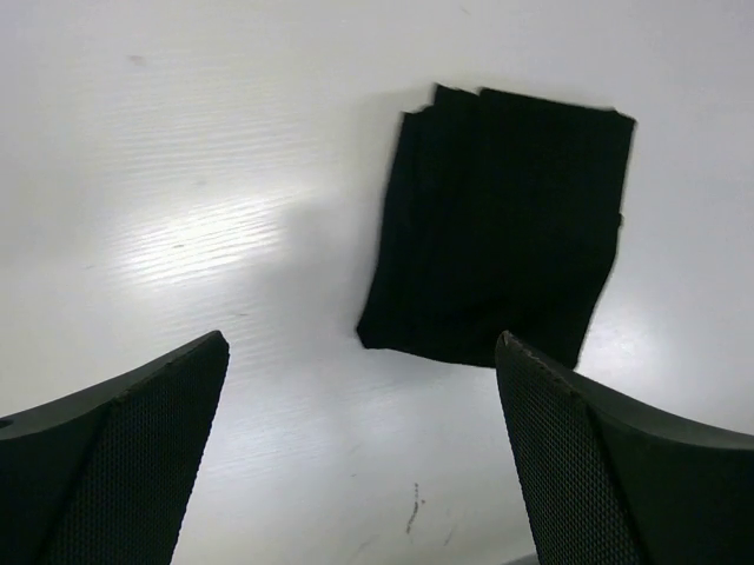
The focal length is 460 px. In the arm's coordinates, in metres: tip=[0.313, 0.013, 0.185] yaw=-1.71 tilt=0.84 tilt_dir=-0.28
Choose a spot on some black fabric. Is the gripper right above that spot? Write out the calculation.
Black fabric: pixel (501, 214)
Going straight down, the gripper lands at: (330, 297)
Offset right in the picture ≈ 0.116 m
Offset up in the picture ≈ 0.058 m
Picture right, in the arm's axes = (cos(yaw), sin(yaw)) = (cos(-1.71), sin(-1.71)) = (-0.139, -0.990)
Picture up, in the arm's axes = (-sin(yaw), cos(yaw)) = (0.990, -0.139)
Move = offset right × picture right + offset up × picture up = 0.116 × (-0.139, -0.990) + 0.058 × (0.990, -0.139) = (0.041, -0.123) m
Goal = tip + move = (0.313, 0.013) + (0.041, -0.123) = (0.354, -0.110) m
Distance to move = √(0.041² + (-0.123)²) = 0.130 m
Lined up (within 0.02 m)? 0.130 ≥ 0.02, so no
